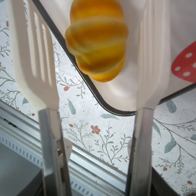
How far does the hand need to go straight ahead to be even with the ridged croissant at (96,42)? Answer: 4.8 centimetres
